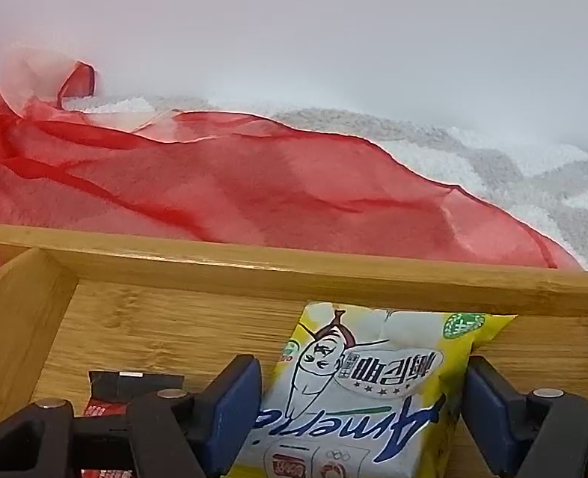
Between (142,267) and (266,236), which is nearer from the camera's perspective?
(142,267)

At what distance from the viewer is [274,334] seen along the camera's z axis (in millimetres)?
195

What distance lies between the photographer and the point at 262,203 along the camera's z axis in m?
0.267

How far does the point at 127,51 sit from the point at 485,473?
344 mm

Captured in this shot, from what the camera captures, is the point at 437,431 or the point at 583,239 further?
the point at 583,239

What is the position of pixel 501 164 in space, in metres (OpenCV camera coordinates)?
(0.123, -0.045, 0.316)

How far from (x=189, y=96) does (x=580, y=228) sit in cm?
27.2

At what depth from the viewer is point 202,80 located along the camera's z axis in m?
0.379

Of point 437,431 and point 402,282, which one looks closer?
point 437,431

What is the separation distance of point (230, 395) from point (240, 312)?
0.281 ft

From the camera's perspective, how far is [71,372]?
18.1cm

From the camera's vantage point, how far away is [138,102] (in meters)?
0.369

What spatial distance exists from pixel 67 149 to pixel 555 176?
0.287m

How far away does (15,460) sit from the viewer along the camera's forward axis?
0.272 feet

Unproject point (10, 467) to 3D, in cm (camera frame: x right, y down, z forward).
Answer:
(-5.0, 3.9, 8.1)

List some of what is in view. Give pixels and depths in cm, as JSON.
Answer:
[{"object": "yellow snack packet", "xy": [367, 405], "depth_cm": 13.7}, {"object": "bamboo tray", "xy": [188, 255], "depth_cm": 20.4}, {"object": "red scarf", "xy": [188, 180], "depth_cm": 27.6}]

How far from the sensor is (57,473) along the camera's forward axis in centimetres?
7.3

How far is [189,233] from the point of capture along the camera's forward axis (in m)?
0.242
